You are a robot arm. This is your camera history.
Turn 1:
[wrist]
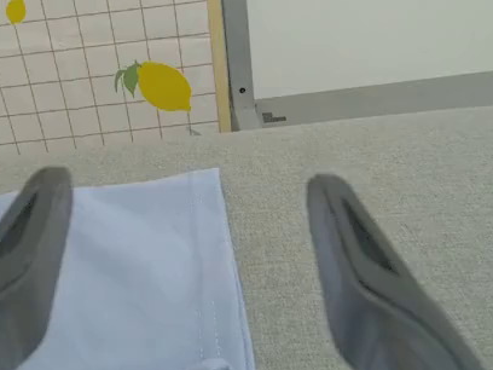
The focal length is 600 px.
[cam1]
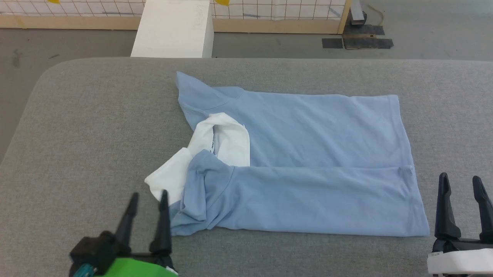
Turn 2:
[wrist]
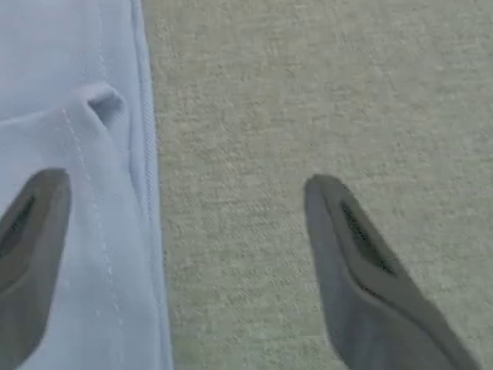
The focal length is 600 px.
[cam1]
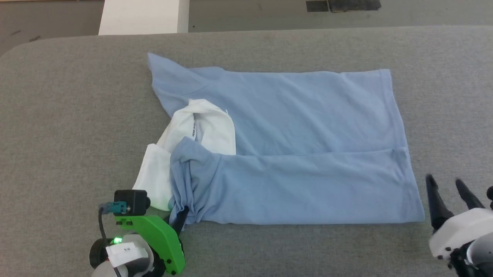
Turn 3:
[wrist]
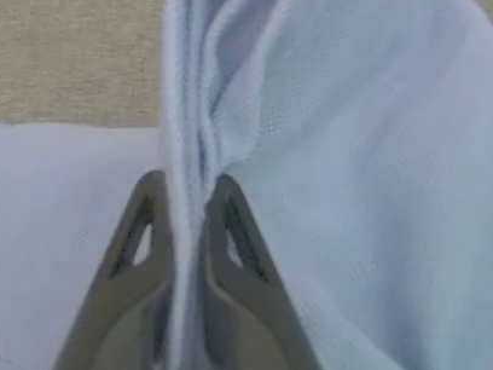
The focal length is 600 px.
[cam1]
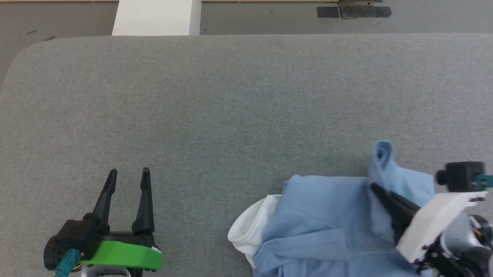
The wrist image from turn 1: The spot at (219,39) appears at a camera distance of 35.1 inches.
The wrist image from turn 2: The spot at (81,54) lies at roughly 7.7 inches from the camera.
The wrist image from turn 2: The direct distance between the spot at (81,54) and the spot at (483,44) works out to 5.2 inches.
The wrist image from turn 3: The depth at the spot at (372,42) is 5.1 inches.
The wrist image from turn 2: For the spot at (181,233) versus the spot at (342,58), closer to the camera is the spot at (181,233).
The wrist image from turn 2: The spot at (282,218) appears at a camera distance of 6.7 inches.
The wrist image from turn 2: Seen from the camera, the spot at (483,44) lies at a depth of 7.9 inches.
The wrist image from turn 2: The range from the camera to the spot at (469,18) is 8.1 inches.
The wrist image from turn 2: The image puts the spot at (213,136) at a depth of 7.2 inches.
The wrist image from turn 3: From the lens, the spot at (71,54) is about 8.7 inches away.
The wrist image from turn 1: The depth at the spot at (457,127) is 17.1 inches.
